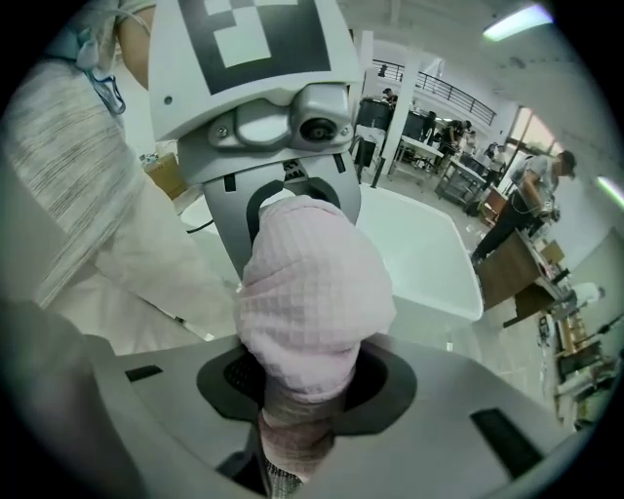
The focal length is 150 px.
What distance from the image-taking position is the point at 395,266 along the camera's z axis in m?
1.016
